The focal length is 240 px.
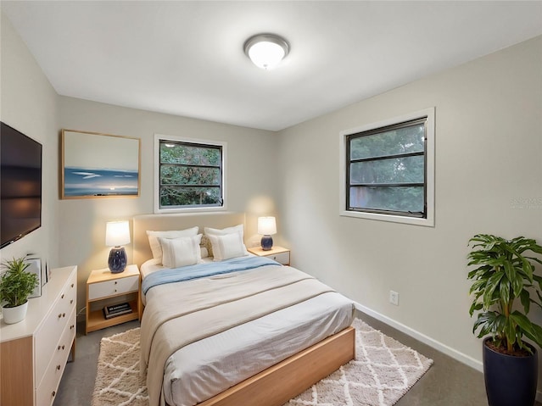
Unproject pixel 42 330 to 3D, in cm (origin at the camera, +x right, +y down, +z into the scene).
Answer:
(-125, 70, 134)

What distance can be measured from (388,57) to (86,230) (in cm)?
357

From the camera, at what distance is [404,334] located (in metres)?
2.51

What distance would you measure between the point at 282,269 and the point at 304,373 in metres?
1.13

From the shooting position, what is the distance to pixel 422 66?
2121 mm

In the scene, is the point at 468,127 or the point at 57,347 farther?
the point at 468,127

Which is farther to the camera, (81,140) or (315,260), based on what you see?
(315,260)

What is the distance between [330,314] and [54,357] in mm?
1899

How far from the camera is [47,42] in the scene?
1785 millimetres

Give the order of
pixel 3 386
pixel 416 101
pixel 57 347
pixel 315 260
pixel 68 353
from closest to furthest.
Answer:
1. pixel 3 386
2. pixel 57 347
3. pixel 68 353
4. pixel 416 101
5. pixel 315 260

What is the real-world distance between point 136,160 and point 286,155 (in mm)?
2251

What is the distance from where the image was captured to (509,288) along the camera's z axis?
152 centimetres

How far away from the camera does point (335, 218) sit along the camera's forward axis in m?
3.30

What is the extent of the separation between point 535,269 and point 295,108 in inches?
107

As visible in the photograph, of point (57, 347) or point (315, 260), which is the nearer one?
point (57, 347)

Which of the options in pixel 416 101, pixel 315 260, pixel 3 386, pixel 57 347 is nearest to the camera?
pixel 3 386

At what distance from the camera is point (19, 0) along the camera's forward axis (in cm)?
138

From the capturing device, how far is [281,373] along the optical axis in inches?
64.7

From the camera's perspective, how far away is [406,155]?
258cm

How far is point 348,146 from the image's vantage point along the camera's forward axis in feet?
10.4

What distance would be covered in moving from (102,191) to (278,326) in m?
2.60

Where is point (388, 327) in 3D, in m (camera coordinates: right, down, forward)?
(1.28, 1.35, 2.64)

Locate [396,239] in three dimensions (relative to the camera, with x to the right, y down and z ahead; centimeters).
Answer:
(134, 39, 260)
